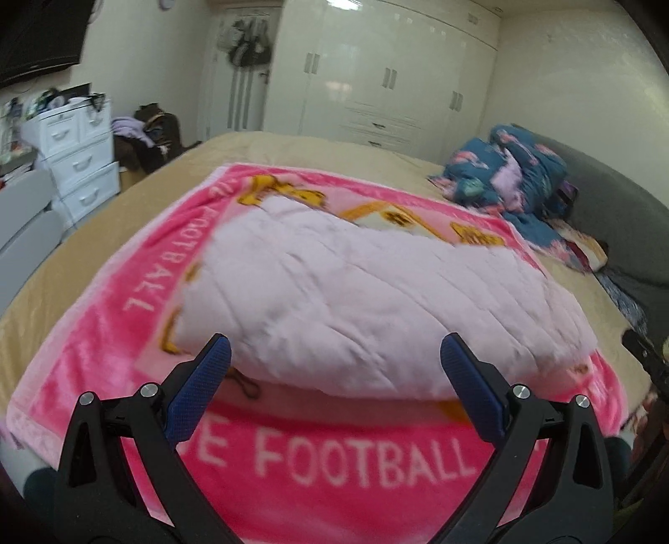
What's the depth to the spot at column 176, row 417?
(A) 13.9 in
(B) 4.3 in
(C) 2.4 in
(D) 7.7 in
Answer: (C) 2.4 in
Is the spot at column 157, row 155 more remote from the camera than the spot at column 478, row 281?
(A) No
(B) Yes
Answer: (B) Yes
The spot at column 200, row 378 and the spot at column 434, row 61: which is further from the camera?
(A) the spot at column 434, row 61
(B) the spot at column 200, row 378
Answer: (A) the spot at column 434, row 61
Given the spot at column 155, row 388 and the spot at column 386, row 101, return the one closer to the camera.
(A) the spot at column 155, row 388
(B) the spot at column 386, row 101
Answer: (A) the spot at column 155, row 388
